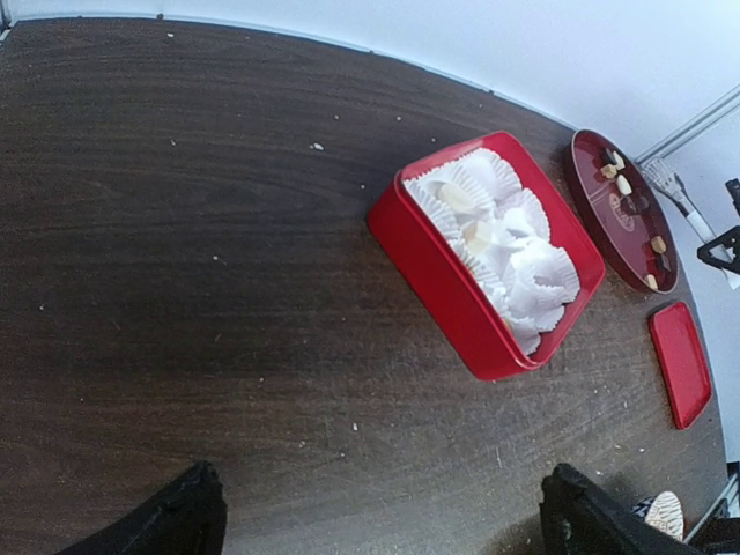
I need to know if the spot at pixel column 357, row 66 is closer than 0.6 m to the camera. Return JSON. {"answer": true}
I need to know if the spot at pixel column 561, row 232 is closer than 0.17 m to the camera. Return JSON. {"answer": false}
I need to know if the spot at pixel column 352, row 182 is closer than 0.6 m to the camera. Return JSON. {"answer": true}
